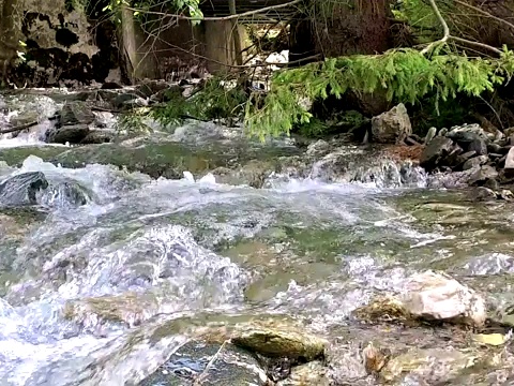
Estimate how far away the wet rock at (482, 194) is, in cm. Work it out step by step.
Edge pixels: (470, 194), (497, 194)
True span ≈ 24.2 cm
Span in the image = 497 - 470 = 27 px
Focal length ≈ 680 px
Distance = focal length * true span / span in the image = 680 * 24.2 / 27 = 609.5 cm
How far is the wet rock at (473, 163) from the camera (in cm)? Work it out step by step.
Edge pixels: (462, 167), (488, 157)
True span ≈ 28.6 cm
Span in the image = sqrt((488 - 462)^2 + (167 - 157)^2) = 28 px
Distance = focal length * true span / span in the image = 680 * 28.6 / 28 = 694.6 cm
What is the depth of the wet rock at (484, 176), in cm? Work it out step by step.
Edge pixels: (467, 183), (495, 168)
True span ≈ 29.8 cm
Span in the image = sqrt((495 - 467)^2 + (183 - 168)^2) = 32 px
Distance = focal length * true span / span in the image = 680 * 29.8 / 32 = 633.2 cm
